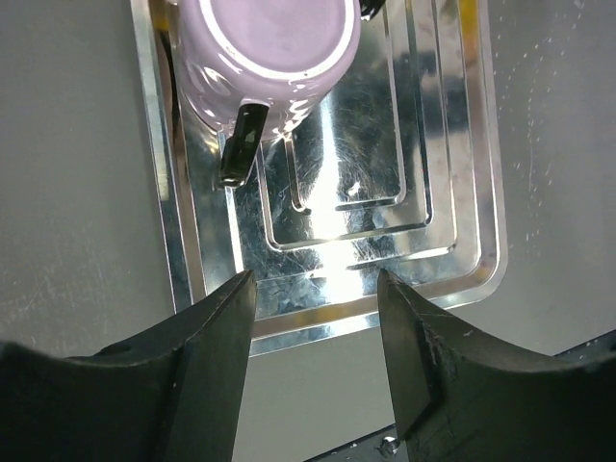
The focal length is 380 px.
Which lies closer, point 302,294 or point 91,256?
point 91,256

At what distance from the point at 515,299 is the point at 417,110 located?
185 mm

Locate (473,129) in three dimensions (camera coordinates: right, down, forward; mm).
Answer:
(129, -83, 302)

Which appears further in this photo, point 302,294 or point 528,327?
point 528,327

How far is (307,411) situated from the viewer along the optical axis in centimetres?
26.9

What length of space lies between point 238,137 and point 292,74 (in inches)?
1.56

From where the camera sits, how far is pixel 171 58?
0.753ft

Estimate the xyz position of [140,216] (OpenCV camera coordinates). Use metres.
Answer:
(-0.106, -0.010, 0.229)

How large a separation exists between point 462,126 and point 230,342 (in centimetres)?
26.8

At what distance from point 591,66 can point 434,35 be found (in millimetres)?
174

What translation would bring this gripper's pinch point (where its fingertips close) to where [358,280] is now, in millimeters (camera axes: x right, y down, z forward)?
(32, 17, 127)

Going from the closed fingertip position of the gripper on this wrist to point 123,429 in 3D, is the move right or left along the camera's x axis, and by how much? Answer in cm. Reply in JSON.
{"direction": "left", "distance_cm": 3.0}

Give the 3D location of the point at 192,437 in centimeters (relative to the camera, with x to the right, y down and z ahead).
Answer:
(-2.5, 4.3, 7.8)

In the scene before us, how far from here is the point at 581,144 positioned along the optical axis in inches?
13.58

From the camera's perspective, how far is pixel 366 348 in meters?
0.282

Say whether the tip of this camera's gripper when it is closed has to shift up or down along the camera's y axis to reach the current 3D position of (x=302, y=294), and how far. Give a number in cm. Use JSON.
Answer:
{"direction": "down", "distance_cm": 2.4}

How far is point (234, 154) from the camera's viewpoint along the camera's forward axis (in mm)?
190

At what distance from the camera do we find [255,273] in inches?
9.93

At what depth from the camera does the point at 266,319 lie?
0.836 feet

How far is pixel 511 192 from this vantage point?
1.054ft

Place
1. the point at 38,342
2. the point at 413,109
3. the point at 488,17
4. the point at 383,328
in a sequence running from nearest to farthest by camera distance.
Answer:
the point at 383,328, the point at 38,342, the point at 413,109, the point at 488,17

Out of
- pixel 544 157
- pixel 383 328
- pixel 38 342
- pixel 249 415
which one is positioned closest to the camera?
pixel 383 328

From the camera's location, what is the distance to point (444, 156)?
0.973 ft

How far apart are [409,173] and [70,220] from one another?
0.753ft

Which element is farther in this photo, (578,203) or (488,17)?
(578,203)

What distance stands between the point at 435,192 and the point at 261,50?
0.603 feet

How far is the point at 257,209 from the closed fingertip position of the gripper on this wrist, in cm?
11.4
